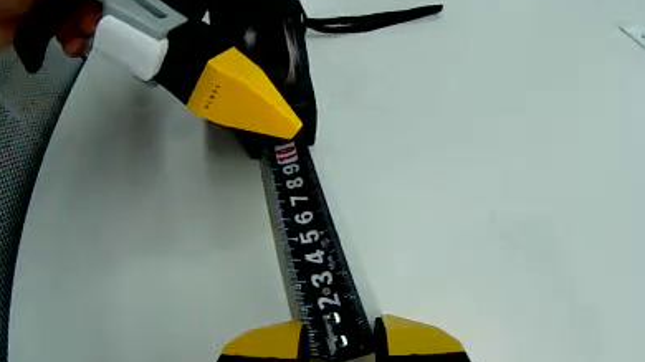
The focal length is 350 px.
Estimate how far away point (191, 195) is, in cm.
17.1
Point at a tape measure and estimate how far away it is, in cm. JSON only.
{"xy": [320, 285], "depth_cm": 12.2}
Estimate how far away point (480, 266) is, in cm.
13.7
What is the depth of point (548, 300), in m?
0.123
